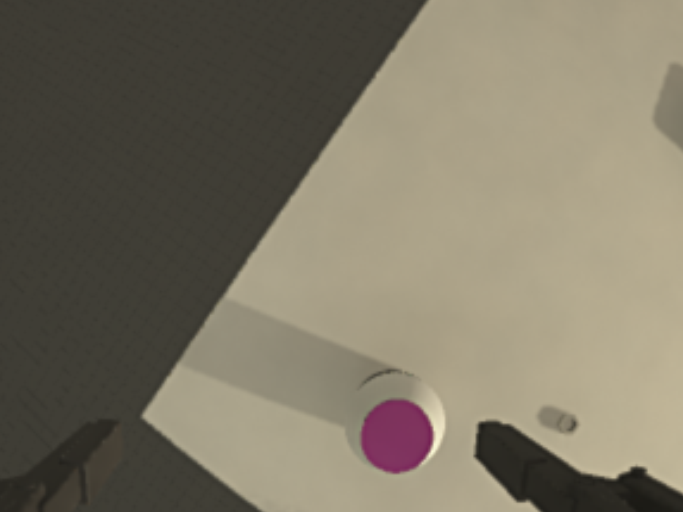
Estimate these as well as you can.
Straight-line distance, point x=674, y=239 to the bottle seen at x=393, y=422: 28.2 cm.
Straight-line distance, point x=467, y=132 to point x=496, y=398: 18.8 cm.
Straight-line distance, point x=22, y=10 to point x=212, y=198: 85.8 cm.
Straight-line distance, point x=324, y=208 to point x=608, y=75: 25.2 cm.
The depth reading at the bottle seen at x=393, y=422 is 21.2 cm.
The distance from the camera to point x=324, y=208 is 38.1 cm.
